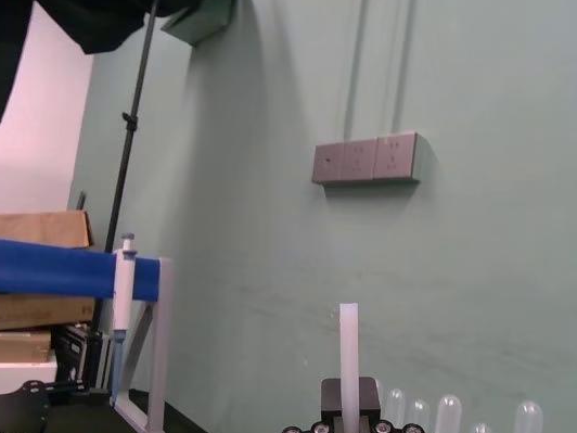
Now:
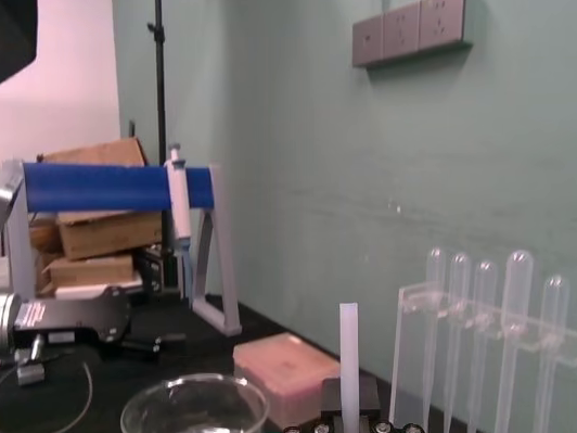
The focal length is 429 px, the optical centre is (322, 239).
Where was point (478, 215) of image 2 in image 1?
[416, 337]
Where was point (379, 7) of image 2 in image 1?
[340, 136]
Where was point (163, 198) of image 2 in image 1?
[105, 285]
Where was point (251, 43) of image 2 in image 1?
[219, 144]
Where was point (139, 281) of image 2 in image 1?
[53, 363]
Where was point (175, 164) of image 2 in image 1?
[125, 254]
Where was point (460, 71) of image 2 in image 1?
[407, 202]
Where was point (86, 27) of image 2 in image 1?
[57, 100]
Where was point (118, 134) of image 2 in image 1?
[66, 204]
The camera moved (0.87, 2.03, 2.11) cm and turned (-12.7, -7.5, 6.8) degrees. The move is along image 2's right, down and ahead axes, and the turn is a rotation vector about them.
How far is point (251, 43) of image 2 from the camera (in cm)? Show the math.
Match in image 1: (219, 144)
Lens distortion: small
Without the rotation = (219, 144) rotated by (12.7, 7.5, -6.8) degrees = (255, 52)
Parallax in y = 52 - 43 = 9 px, too small to triangulate
Depth by eye ≈ 125.4 cm
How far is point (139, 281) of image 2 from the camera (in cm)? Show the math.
Match in image 1: (53, 363)
Lens distortion: small
Without the rotation = (53, 363) rotated by (12.7, 7.5, -6.8) degrees = (144, 284)
Parallax in x = 144 - 139 = 5 px, too small to triangulate
Depth by eye ≈ 177.4 cm
